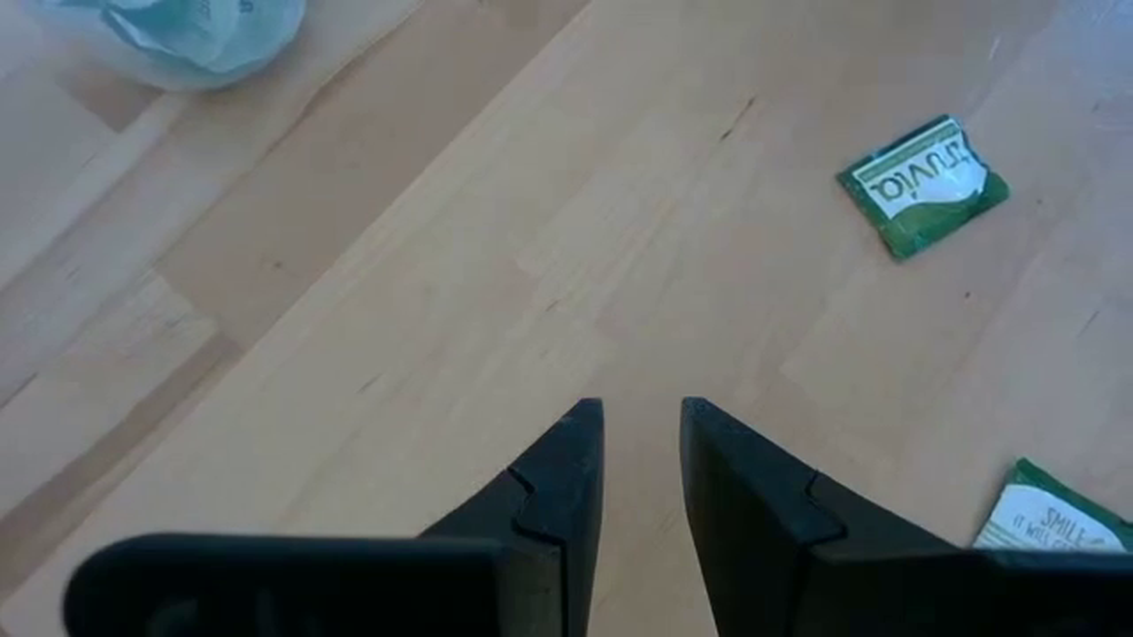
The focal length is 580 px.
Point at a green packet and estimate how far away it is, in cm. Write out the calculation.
Position in the image: (923, 186)
Edges: (897, 141), (952, 230)
Size in the image = √((952 − 897)² + (230 − 141)²) = 105 px
True size ≈ 3.8 cm
Distance = focal length × true size / size in the image = 580 × 3.8 / 105 = 21.0 cm
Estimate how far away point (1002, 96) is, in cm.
21.7
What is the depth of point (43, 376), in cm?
18.6
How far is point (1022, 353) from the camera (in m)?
0.20
